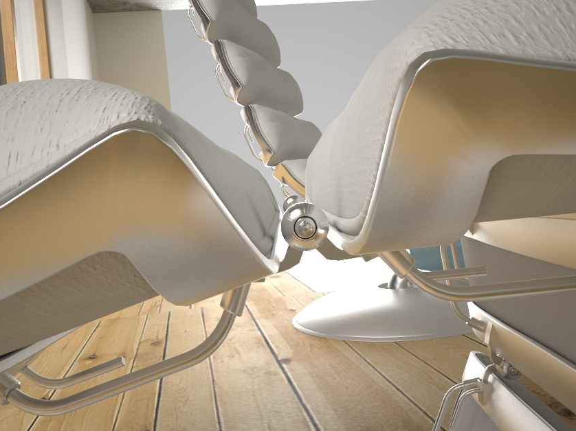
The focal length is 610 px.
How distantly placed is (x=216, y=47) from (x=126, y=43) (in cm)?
576

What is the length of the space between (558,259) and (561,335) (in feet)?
0.22

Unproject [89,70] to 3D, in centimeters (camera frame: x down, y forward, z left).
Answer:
(-141, 580, 192)

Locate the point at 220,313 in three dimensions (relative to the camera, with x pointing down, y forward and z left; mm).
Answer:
(274, 1727, 190)

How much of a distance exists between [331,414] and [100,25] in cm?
649

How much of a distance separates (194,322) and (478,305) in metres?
1.15

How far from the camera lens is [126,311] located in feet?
6.26

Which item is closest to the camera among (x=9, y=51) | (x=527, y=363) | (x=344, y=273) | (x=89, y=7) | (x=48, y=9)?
(x=527, y=363)

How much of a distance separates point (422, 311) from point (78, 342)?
85cm

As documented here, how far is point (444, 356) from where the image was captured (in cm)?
112

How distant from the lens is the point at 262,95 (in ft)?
4.71

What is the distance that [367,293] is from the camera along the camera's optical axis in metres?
1.47

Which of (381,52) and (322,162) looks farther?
(322,162)

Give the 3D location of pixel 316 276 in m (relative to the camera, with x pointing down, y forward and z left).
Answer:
(0.22, 2.24, -0.10)

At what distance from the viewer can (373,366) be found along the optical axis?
1.10 metres

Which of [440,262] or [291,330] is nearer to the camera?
[291,330]

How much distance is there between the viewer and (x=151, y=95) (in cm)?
667

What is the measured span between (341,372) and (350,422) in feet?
0.74

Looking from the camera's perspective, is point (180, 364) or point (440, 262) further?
point (440, 262)

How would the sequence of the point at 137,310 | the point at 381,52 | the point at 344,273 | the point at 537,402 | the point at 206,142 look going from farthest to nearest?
the point at 344,273 > the point at 137,310 > the point at 537,402 > the point at 381,52 > the point at 206,142

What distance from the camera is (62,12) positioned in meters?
4.49

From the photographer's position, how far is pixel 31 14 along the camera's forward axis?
4107mm

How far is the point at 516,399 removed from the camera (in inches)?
19.3
